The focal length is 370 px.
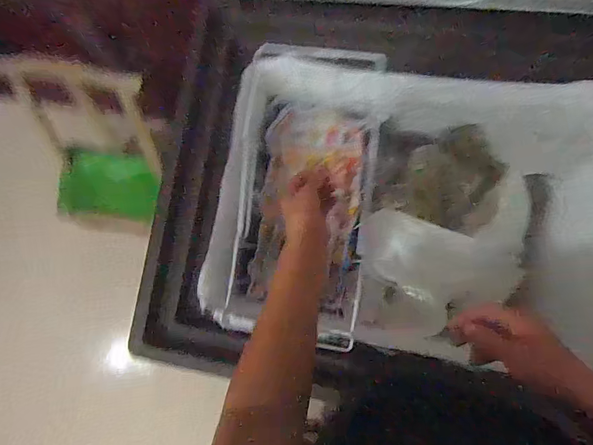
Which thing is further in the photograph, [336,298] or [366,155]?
[366,155]

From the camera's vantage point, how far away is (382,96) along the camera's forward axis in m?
0.649

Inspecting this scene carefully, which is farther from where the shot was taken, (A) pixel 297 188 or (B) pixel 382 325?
(A) pixel 297 188

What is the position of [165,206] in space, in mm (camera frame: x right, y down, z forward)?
(-183, -23, 513)

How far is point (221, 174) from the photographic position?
1.825 feet

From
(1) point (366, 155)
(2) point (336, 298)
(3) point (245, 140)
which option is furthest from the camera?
(1) point (366, 155)

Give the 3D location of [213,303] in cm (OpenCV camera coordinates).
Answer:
(-12.3, 11.9, 54.4)

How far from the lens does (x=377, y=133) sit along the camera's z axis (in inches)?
26.55

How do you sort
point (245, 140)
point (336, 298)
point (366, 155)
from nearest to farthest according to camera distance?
point (336, 298) < point (245, 140) < point (366, 155)

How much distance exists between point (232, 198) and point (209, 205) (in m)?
0.038

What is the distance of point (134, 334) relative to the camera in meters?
0.488

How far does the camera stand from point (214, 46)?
20.25 inches

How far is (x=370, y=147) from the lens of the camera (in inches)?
26.86

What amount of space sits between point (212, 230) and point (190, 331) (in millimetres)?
149

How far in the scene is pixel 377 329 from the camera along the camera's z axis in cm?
51.9

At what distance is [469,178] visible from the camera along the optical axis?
65.8cm

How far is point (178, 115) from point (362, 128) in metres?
0.325

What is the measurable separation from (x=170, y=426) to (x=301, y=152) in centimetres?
49.1

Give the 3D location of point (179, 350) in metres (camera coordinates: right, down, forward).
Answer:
(-0.164, 0.179, 0.517)

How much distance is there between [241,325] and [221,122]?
0.977 ft

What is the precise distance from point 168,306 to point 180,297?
21mm

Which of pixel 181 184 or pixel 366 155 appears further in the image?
pixel 366 155

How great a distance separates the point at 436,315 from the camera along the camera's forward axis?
1.782ft
